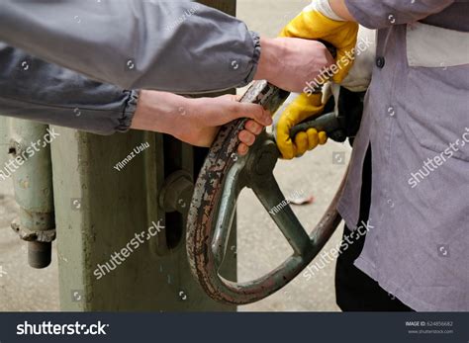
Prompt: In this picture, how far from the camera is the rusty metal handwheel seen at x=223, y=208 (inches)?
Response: 78.9 in

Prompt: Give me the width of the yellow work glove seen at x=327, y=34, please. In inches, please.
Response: 4.5 in

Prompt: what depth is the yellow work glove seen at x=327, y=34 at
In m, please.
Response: 1.993 m

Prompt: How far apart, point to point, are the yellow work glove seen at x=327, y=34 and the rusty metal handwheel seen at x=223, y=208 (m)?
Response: 0.329 m

